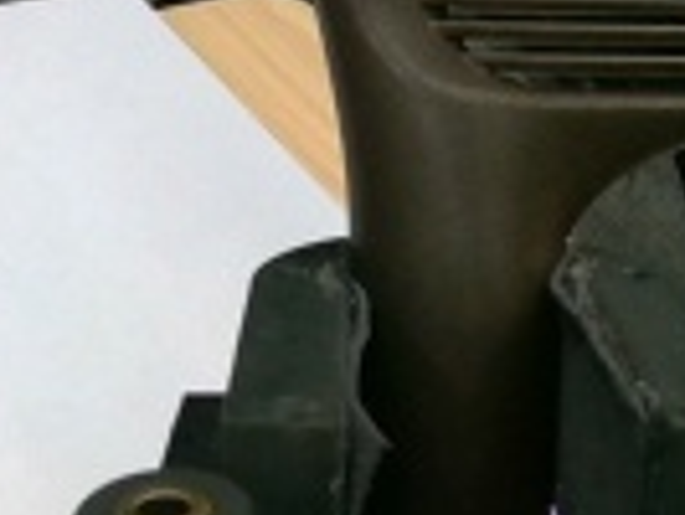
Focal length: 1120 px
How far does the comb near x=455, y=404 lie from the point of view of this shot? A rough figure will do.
10cm

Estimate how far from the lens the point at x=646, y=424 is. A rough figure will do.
7cm

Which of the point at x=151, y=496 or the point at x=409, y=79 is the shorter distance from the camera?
The point at x=151, y=496

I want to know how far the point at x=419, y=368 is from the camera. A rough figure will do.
10cm

